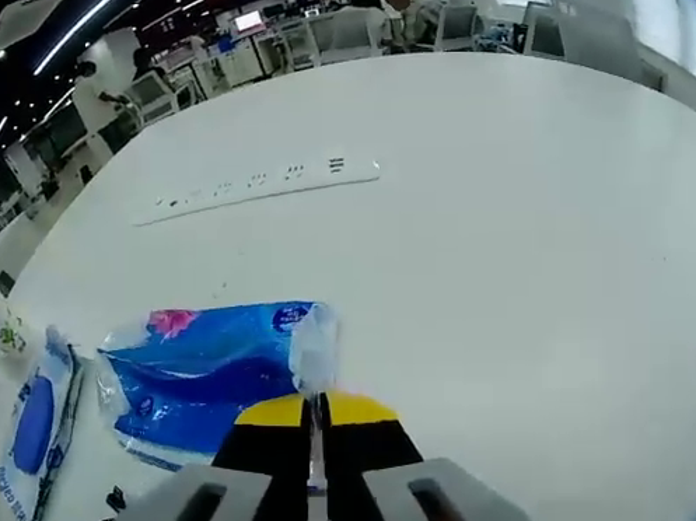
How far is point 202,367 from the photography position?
0.405ft

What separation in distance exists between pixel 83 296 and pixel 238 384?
26.7 cm

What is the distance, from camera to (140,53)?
189.6 centimetres

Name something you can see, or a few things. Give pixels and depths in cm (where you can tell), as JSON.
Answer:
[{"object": "wipes pack", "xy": [37, 427]}, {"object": "white power strip", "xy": [261, 186], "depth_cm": 28.1}, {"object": "cup", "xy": [6, 329]}]

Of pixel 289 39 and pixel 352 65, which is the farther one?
pixel 289 39

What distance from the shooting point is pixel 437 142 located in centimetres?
27.9

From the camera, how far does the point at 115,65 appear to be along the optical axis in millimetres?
2999

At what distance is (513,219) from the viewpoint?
19.0 cm

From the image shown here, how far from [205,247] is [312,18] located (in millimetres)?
2028

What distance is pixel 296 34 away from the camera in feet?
6.924

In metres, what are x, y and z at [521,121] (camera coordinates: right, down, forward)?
(0.222, -0.173, 0.294)

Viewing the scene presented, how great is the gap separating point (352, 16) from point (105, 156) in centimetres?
339.3

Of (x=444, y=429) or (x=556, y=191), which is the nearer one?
(x=444, y=429)

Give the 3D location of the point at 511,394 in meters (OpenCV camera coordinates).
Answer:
(0.081, 0.063, 0.116)

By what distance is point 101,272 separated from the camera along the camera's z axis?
25.1cm

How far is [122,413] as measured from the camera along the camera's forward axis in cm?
12.4

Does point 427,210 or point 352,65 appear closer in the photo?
point 427,210

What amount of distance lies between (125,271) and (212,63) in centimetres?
508.0
